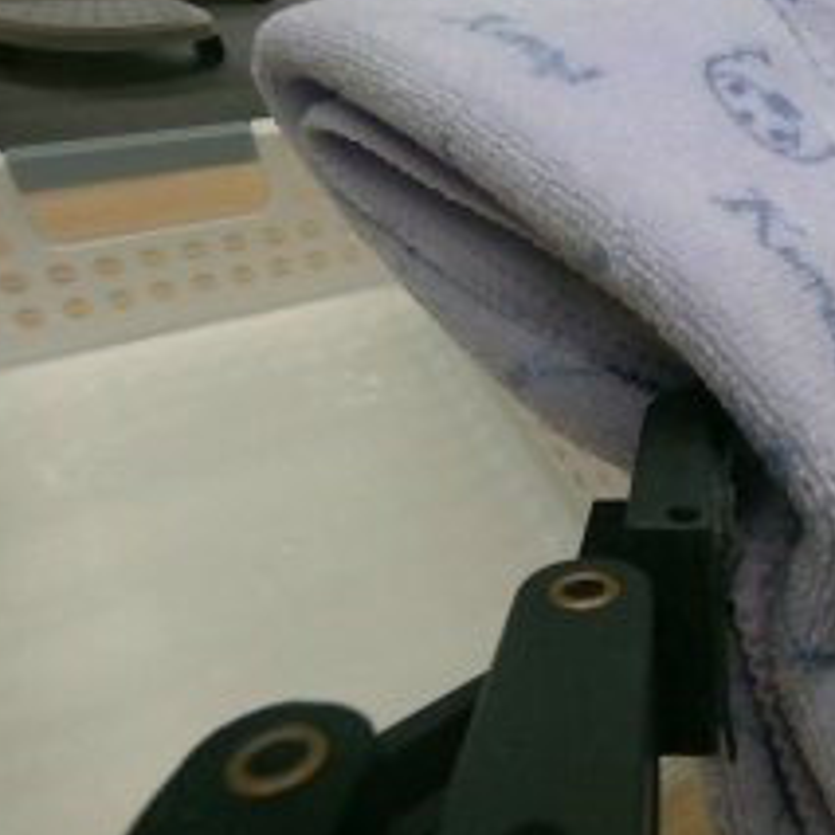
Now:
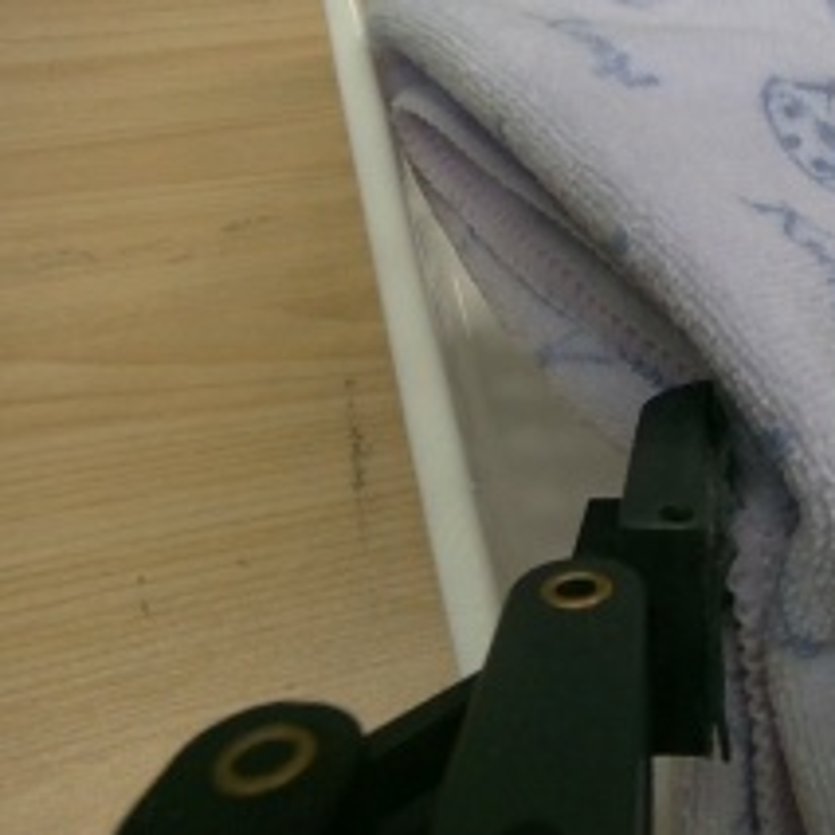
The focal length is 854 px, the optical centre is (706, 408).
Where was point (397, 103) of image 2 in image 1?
moved
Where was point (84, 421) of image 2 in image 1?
out of view
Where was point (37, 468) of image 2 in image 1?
out of view
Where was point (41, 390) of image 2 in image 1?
out of view
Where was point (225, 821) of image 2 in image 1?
on the gripper
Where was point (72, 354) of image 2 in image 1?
out of view
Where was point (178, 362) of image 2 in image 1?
out of view
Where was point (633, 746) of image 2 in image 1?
on the gripper
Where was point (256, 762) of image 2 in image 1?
on the gripper
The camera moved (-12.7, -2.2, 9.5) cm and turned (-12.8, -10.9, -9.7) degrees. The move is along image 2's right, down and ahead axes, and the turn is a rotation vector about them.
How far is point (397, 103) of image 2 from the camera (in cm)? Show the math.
In image 1: it moved, so can't triangulate
Depth ≈ 11.3 cm
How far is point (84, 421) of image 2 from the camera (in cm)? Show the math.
In image 1: out of view, so can't triangulate
Depth ≈ 18.5 cm
